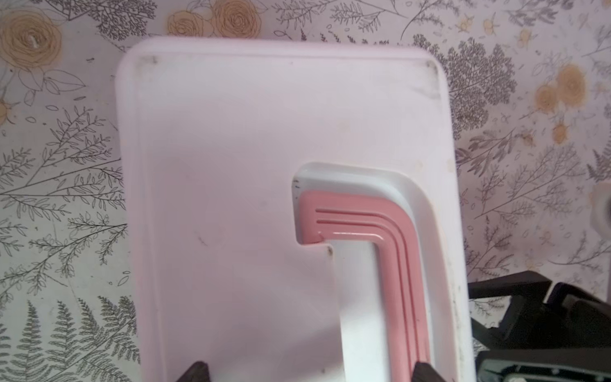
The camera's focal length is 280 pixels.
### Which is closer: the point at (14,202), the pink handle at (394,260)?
The pink handle at (394,260), by the look of it.

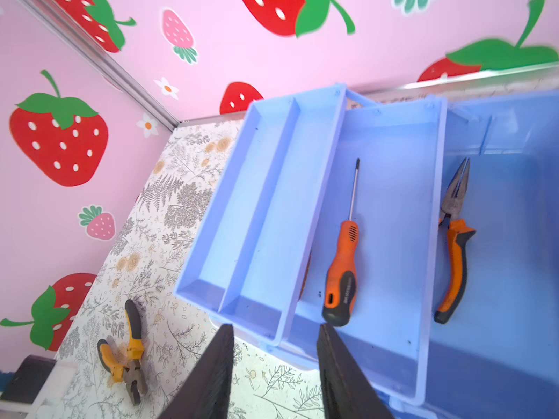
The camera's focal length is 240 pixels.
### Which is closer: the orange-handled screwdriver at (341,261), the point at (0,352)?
The orange-handled screwdriver at (341,261), by the look of it.

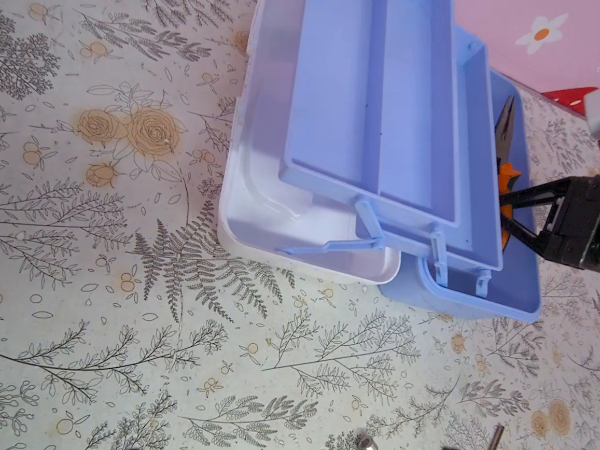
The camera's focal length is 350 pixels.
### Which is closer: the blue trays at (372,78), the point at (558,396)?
The blue trays at (372,78), by the look of it.

